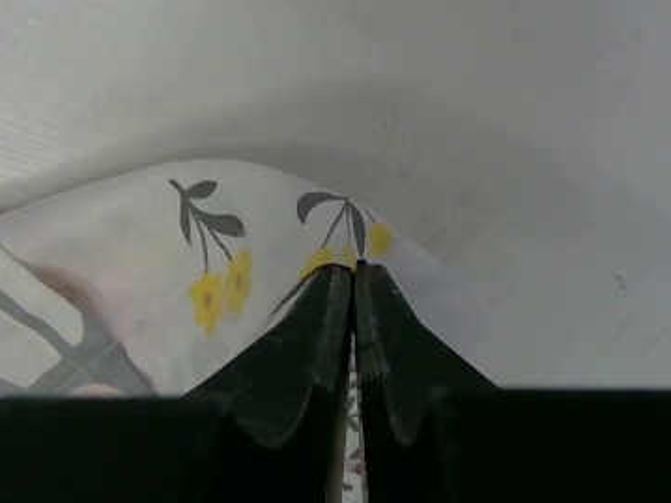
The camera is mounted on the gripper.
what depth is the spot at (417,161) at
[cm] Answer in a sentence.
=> Along the camera's viewing axis, the spot at (417,161) is 21.5 centimetres out.
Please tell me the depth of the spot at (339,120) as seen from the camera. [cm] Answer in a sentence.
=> From the lens, the spot at (339,120) is about 20.5 centimetres away.
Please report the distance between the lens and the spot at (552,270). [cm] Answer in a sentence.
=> The camera is separated from the spot at (552,270) by 23.8 centimetres.
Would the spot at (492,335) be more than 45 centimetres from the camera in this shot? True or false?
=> false
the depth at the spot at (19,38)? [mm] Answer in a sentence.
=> In this image, the depth of the spot at (19,38) is roughly 181 millimetres.
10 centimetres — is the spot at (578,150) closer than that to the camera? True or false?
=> false
